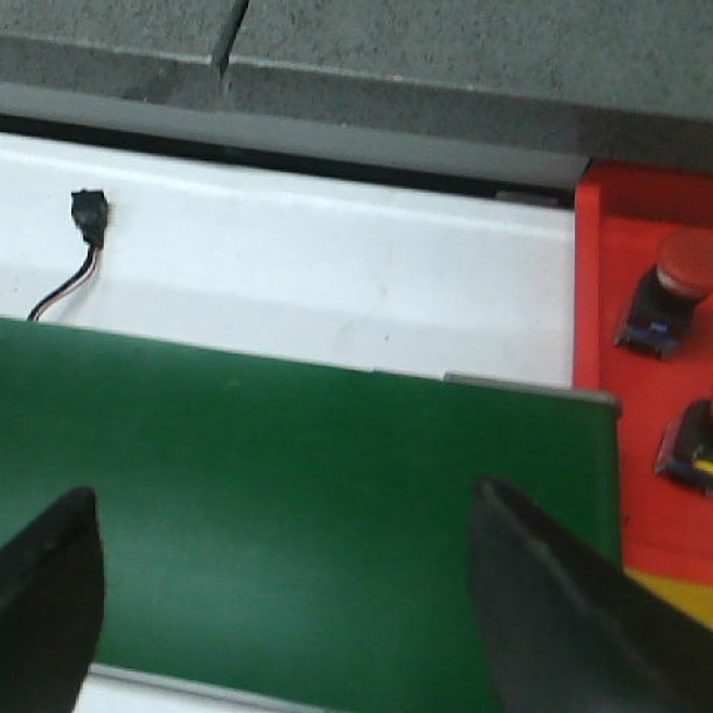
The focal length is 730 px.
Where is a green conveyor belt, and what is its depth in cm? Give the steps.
Location: (287, 501)
Endpoints: (178, 674), (223, 354)
Apparent size = sqrt((223 - 178)^2 + (674 - 354)^2) = 323 px
Actual size: about 13.7 cm
Distance = focal length * actual size / apparent size = 730 * 13.7 / 323 = 31.0 cm
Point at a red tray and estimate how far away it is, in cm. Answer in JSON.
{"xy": [682, 534], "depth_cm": 36.4}
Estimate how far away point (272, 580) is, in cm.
29.5
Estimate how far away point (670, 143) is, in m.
0.396
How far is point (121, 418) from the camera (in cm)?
33.1
